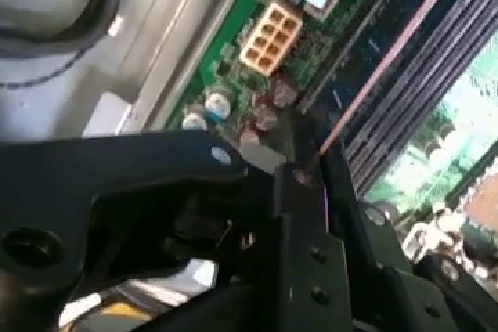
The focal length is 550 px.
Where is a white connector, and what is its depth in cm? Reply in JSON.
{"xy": [269, 40], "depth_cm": 15.0}
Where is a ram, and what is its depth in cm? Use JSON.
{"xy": [425, 4], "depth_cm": 13.3}
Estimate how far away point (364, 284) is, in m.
0.102
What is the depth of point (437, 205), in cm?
18.9
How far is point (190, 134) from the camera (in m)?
0.111
